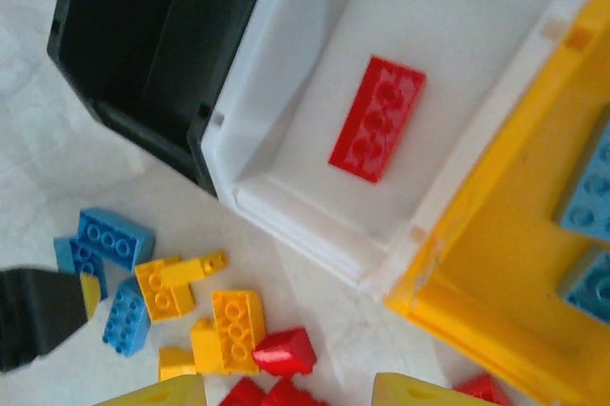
<question>vertically in the picture, does the yellow-orange bin at pixel (488,273) go down or up to reach the white bin at pixel (296,192)?</question>
<answer>up</answer>
<question>Which horizontal direction does the yellow-orange bin at pixel (488,273) take toward the white bin at pixel (296,192) in this image, right or left?</question>
<answer>left</answer>
<question>If you use the yellow-orange bin at pixel (488,273) as a reference, is the red lego at pixel (378,118) on the left or the right in the photo?</question>
<answer>left</answer>
<question>If the robot picked up the white bin at pixel (296,192), which way would it have to carry it in the image to reach the red lego at pixel (378,118), down or up?</question>
<answer>up</answer>
